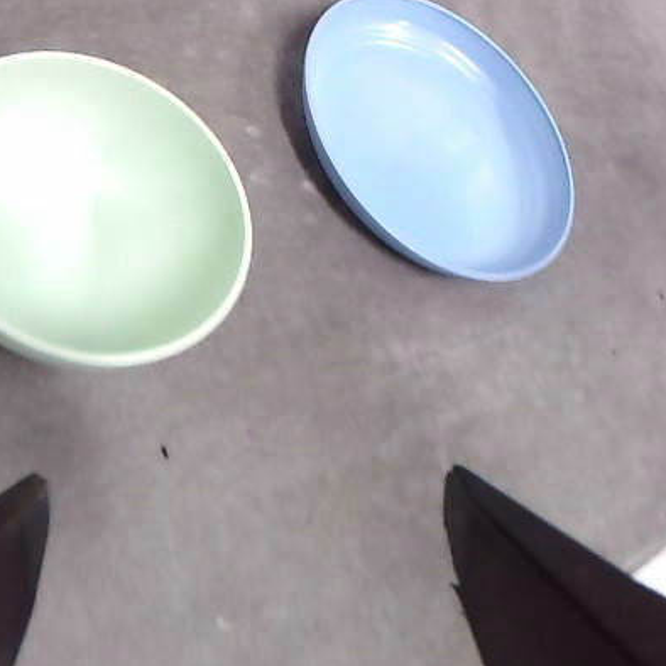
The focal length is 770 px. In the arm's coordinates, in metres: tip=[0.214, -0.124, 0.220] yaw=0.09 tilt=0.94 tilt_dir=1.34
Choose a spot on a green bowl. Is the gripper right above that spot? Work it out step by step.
Green bowl: at (76, 201)
Spot straight below the gripper: (35, 637)
Gap right in the image: about -0.009 m, ignoring height (the point only appears right of the landing spot because of the viewpoint)
Gap up in the image: about 0.181 m
Image right, in the arm's axes = (cos(yaw), sin(yaw)) = (cos(0.09), sin(0.09)) = (0.996, 0.090)
Image up, in the arm's axes = (-sin(yaw), cos(yaw)) = (-0.090, 0.996)
Move = gap right * image right + gap up * image up = -0.009 * (0.996, 0.090) + 0.181 * (-0.090, 0.996) = (-0.025, 0.179) m
Goal = tip + move = (0.214, -0.124) + (-0.025, 0.179) = (0.189, 0.055) m
Length of the move = sqrt((-0.025)^2 + 0.179^2) = 0.181 m
Lined up (within 0.02 m)? 0.181 >= 0.02, so no
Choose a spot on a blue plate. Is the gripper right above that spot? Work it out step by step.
Blue plate: at (436, 139)
Spot straight below the gripper: (35, 637)
Gap right in the image: about 0.212 m
Gap up in the image: about 0.302 m
Image right, in the arm's axes = (cos(yaw), sin(yaw)) = (cos(0.09), sin(0.09)) = (0.996, 0.090)
Image up, in the arm's axes = (-sin(yaw), cos(yaw)) = (-0.090, 0.996)
Move = gap right * image right + gap up * image up = 0.212 * (0.996, 0.090) + 0.302 * (-0.090, 0.996) = (0.184, 0.320) m
Goal = tip + move = (0.214, -0.124) + (0.184, 0.320) = (0.398, 0.196) m
Length of the move = sqrt(0.184^2 + 0.320^2) = 0.369 m
Lined up (within 0.02 m)? 0.369 >= 0.02, so no
